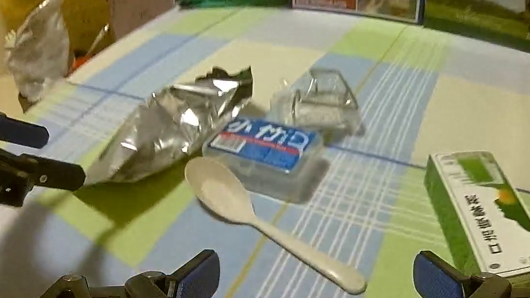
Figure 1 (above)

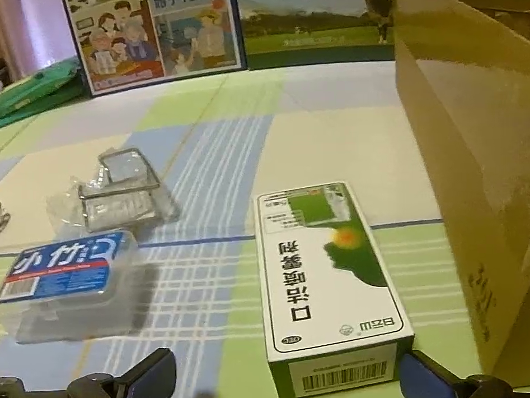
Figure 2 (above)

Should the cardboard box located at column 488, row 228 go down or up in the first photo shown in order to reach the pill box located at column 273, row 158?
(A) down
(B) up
(B) up
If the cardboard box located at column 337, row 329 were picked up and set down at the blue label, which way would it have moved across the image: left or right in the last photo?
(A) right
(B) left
(B) left
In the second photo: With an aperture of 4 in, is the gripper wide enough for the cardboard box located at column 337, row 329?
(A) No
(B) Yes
(B) Yes
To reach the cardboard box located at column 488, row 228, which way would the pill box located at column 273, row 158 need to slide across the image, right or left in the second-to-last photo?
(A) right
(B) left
(A) right
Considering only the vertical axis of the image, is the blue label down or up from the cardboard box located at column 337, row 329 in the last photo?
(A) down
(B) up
(B) up
